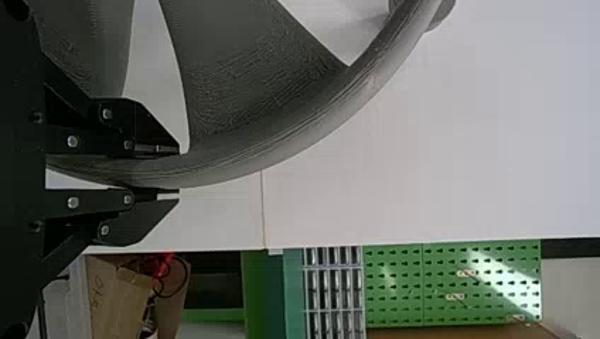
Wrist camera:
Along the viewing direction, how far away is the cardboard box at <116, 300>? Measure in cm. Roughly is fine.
74 cm

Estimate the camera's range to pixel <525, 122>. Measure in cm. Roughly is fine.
40 cm

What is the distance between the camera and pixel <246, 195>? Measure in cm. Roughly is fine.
42 cm

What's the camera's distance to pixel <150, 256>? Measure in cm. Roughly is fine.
83 cm

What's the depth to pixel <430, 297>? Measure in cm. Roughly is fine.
128 cm

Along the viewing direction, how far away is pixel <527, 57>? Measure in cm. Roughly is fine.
40 cm

